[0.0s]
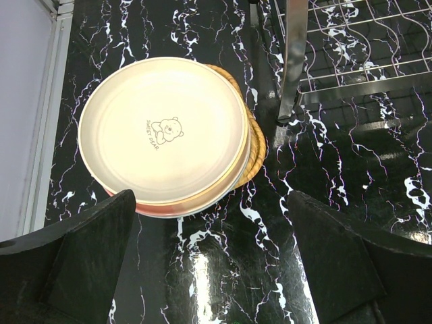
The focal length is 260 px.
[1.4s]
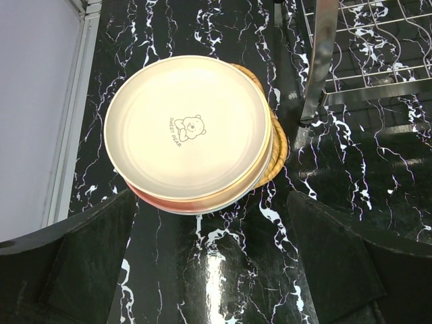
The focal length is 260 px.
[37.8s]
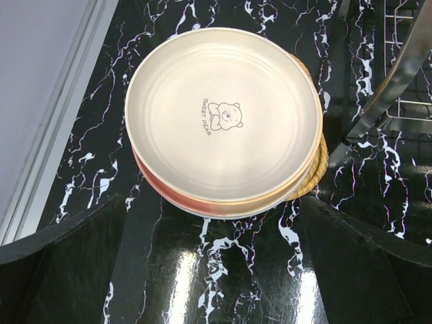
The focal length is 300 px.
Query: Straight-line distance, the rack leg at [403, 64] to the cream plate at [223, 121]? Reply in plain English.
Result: Somewhere around 0.171 m.
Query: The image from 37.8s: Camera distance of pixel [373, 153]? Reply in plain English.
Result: Estimated at 0.375 m.
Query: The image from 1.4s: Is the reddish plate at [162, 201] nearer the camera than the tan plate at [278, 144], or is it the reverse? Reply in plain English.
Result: The reddish plate is the nearer one.
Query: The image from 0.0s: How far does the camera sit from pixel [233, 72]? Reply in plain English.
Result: It's about 0.438 m away.
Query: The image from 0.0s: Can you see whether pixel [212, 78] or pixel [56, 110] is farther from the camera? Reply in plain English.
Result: That's pixel [56, 110].
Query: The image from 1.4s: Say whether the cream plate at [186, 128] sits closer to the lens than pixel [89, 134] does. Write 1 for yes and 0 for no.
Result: 1
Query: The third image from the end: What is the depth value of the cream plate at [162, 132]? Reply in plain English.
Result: It's roughly 0.330 m from the lens.
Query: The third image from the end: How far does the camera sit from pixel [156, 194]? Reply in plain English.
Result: 0.293 m or so.
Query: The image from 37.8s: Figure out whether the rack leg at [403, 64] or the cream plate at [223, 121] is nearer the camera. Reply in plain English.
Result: That would be the rack leg.
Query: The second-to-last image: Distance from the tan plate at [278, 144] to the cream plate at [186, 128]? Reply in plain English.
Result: The distance is about 0.130 m.
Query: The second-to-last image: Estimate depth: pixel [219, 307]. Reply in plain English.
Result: 0.334 m, roughly.
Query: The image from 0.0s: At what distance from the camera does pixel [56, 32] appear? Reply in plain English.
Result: Its depth is about 0.556 m.
